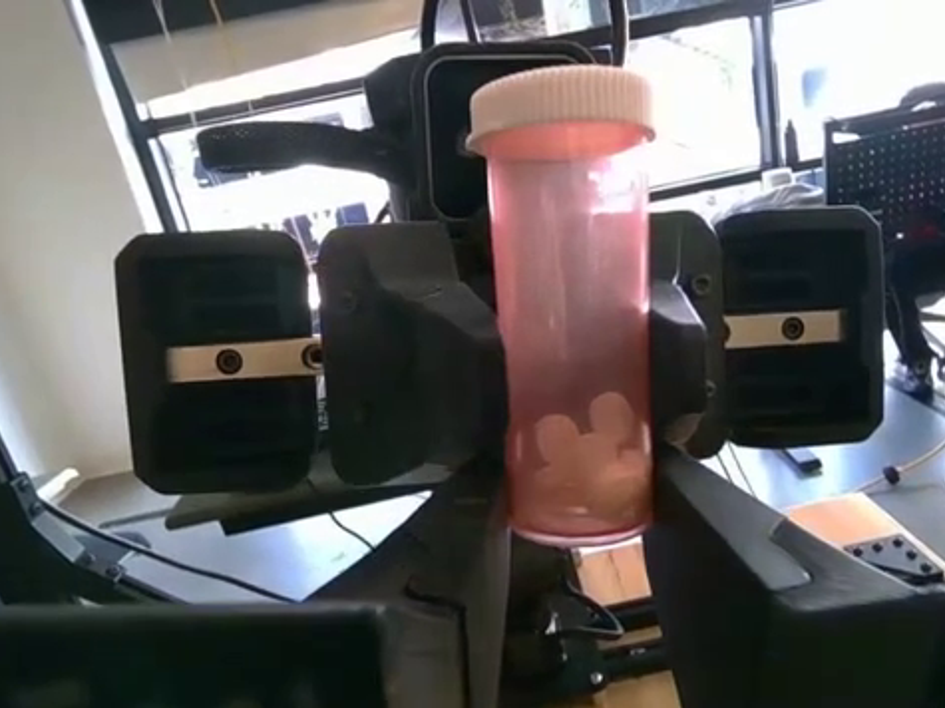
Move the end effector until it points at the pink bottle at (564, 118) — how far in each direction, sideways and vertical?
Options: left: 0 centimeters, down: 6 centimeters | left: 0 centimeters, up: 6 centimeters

left: 0 centimeters, up: 6 centimeters

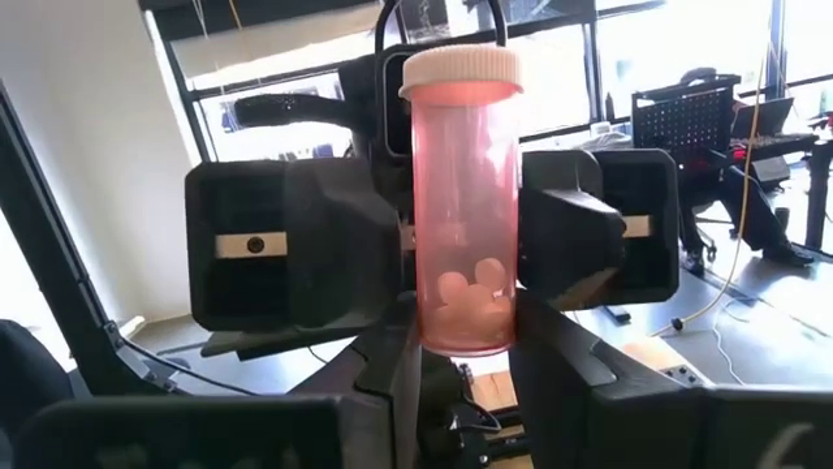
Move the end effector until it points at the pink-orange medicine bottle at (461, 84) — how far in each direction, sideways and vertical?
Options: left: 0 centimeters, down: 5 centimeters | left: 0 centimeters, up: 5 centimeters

left: 0 centimeters, up: 5 centimeters

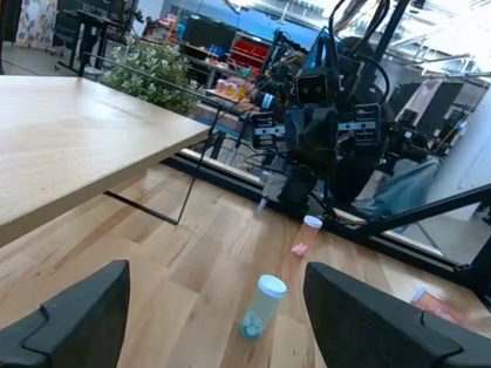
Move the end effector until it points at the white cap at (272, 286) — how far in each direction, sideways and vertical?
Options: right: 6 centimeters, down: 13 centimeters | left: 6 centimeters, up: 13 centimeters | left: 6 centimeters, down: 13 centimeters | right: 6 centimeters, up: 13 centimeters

right: 6 centimeters, down: 13 centimeters

